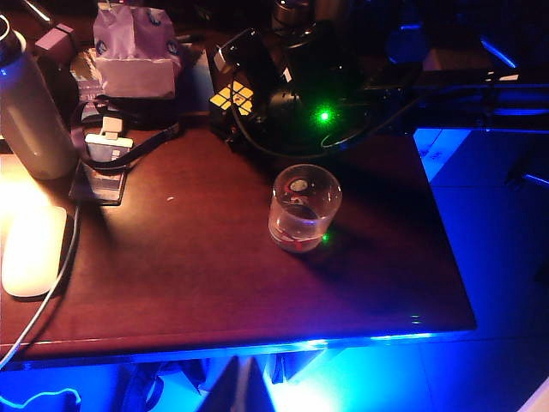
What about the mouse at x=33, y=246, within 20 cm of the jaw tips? no
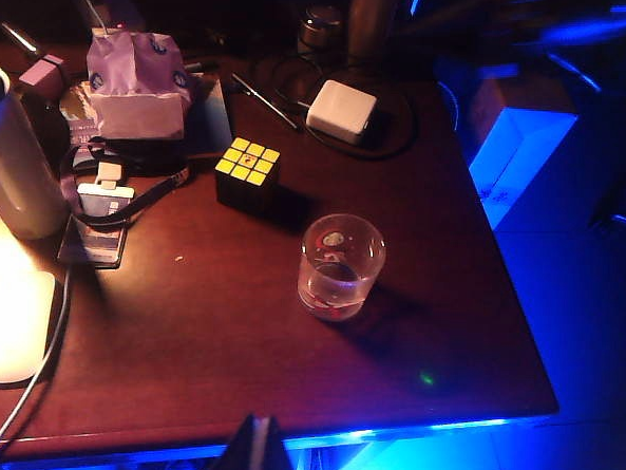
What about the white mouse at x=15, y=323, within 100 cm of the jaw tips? yes
